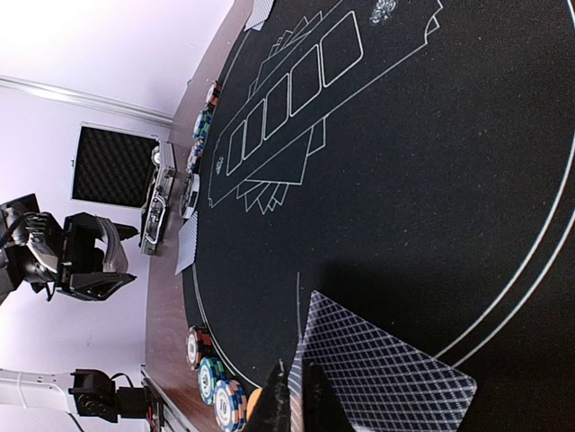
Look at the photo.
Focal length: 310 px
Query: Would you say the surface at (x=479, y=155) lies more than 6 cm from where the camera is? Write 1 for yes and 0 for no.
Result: 1
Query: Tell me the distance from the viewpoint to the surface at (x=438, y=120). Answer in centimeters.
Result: 9.8
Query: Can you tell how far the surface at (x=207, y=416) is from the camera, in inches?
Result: 9.2
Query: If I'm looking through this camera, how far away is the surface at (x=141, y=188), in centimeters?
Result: 75.1
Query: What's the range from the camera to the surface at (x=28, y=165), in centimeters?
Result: 60.7
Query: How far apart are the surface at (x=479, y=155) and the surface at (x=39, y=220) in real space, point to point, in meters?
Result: 0.359
